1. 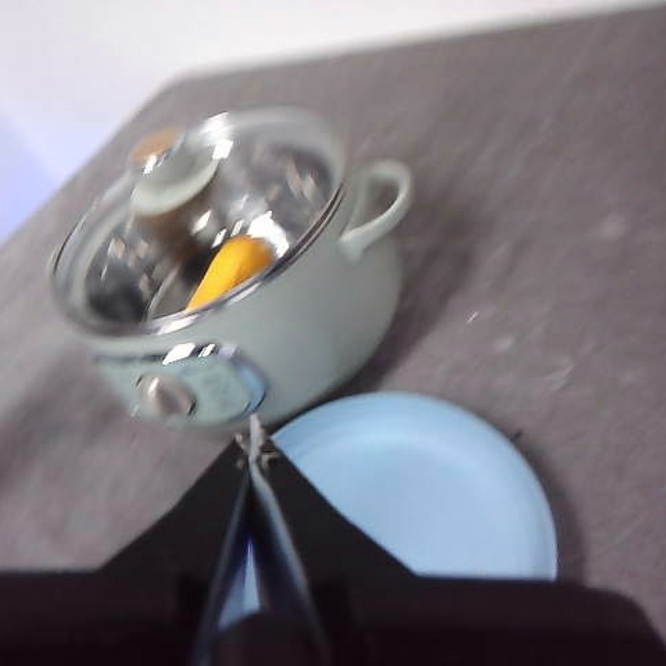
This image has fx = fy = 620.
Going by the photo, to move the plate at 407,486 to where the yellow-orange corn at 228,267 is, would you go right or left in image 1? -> left
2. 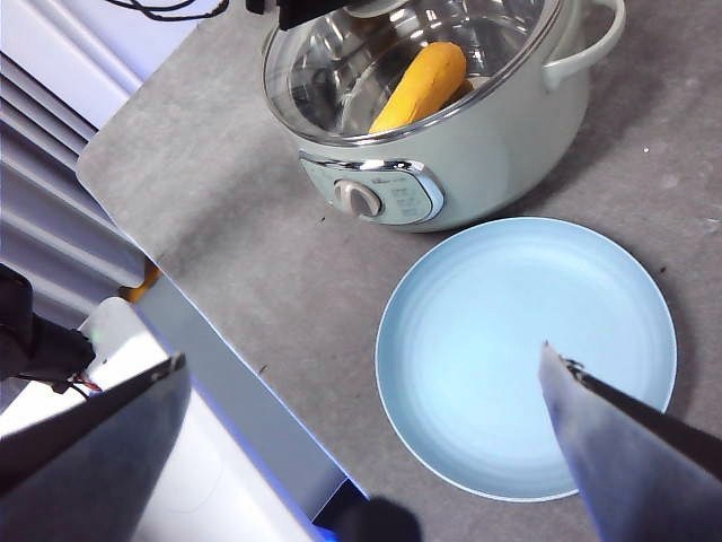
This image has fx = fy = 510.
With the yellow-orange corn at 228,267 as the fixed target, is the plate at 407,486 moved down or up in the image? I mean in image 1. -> up
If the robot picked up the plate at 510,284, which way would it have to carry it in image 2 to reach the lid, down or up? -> up
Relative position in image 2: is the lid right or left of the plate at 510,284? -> left
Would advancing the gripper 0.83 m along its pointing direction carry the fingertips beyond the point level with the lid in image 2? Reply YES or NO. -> YES
